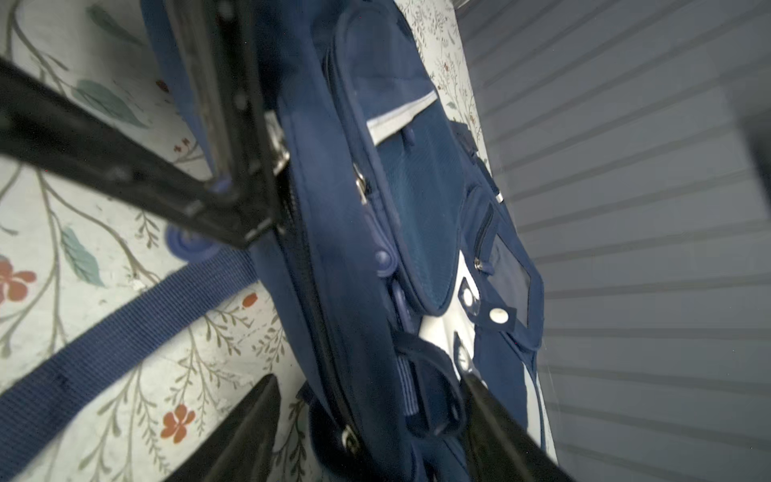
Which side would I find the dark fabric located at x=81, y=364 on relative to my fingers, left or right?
Hmm, left.
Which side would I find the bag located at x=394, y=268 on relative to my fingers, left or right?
Hmm, right.
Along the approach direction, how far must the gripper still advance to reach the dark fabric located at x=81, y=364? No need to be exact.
The dark fabric located at x=81, y=364: 0.02 m.
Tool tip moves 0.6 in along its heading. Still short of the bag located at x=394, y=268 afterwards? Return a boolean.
True
